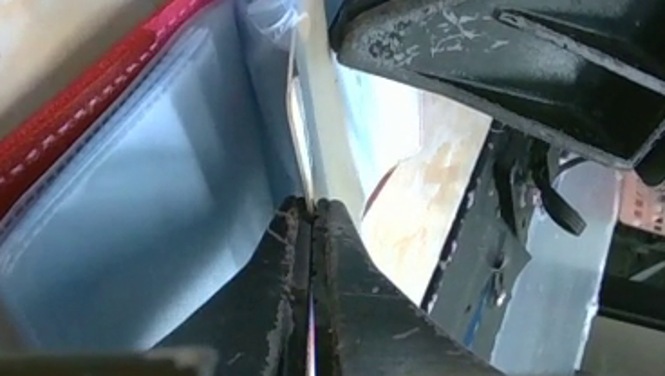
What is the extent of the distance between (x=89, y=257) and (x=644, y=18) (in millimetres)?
136

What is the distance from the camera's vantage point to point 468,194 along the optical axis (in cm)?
34.5

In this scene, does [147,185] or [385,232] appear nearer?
[147,185]

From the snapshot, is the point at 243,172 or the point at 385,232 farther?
the point at 385,232

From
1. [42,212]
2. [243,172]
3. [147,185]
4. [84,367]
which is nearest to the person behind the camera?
[84,367]

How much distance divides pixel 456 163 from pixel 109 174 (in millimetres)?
218

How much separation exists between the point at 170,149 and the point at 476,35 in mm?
79

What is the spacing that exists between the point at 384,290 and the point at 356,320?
11mm

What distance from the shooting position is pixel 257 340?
0.271 ft

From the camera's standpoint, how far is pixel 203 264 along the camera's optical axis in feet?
0.465

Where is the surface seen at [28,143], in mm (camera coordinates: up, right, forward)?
(6, -43, 108)

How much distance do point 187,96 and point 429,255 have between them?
0.628 ft

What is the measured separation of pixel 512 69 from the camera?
184mm

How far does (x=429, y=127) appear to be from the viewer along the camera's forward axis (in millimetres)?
279

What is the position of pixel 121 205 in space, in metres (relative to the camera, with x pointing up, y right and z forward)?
(-0.002, -0.032, 0.119)

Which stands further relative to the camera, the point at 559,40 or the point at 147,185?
the point at 559,40

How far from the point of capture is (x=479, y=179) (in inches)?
13.91

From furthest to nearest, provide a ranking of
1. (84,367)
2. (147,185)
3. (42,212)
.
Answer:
1. (147,185)
2. (42,212)
3. (84,367)

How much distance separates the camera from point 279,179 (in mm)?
164

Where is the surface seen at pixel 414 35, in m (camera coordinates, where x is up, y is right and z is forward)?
(0.034, 0.018, 0.170)

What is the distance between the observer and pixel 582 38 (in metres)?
0.177

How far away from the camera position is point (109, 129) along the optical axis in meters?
0.117
